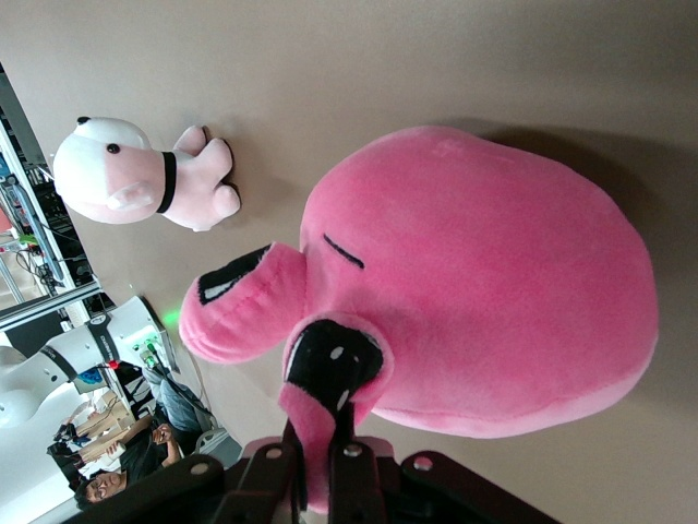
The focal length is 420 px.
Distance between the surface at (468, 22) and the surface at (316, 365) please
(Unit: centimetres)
21.9 cm

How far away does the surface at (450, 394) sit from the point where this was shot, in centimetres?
17.4 cm

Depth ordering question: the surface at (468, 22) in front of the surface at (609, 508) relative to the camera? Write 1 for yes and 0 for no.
1

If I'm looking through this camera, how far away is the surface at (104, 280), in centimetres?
155.6 cm

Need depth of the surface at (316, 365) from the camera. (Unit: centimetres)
14.2 cm

